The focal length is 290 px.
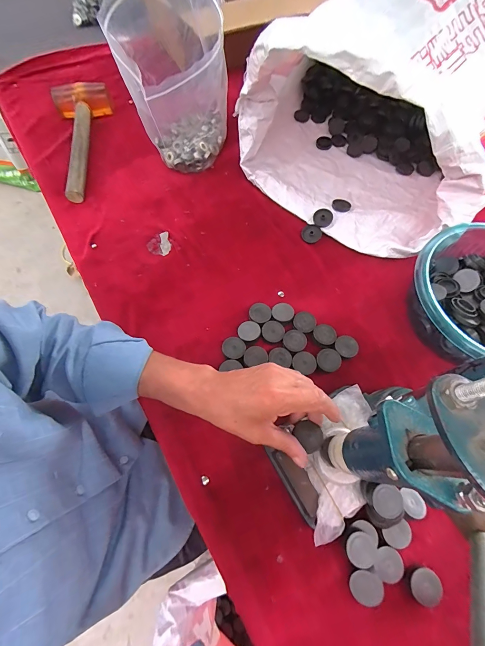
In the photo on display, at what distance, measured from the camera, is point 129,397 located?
1.118ft

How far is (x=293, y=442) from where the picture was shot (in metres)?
0.302

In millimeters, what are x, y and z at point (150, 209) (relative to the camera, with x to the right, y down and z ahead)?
(-169, -210, 537)

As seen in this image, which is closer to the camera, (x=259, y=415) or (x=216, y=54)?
(x=259, y=415)

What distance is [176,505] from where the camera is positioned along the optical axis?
1.567 ft

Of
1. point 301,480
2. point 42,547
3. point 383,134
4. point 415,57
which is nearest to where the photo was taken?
point 42,547

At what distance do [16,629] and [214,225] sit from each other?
51.2 cm

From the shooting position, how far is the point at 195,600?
1.534ft

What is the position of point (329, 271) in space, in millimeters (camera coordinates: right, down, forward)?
(145, -85, 485)

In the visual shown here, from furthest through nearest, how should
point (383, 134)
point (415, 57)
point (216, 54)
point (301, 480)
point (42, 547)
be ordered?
point (383, 134), point (415, 57), point (216, 54), point (301, 480), point (42, 547)

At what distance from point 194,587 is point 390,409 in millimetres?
492

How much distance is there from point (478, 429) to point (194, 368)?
0.835ft

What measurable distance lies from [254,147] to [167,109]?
16.5 cm

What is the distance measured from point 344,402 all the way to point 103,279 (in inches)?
15.88

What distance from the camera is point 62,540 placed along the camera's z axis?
291 millimetres

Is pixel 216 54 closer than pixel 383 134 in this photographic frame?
Yes

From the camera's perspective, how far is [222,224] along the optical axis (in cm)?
51.3

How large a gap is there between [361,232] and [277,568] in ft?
1.614

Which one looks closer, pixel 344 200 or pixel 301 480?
pixel 301 480

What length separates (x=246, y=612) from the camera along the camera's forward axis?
1.004ft

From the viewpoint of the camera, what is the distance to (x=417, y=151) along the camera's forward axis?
0.585 m

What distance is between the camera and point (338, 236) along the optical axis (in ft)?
1.646

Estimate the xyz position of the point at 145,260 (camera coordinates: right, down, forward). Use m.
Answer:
(-0.163, -0.105, 0.490)
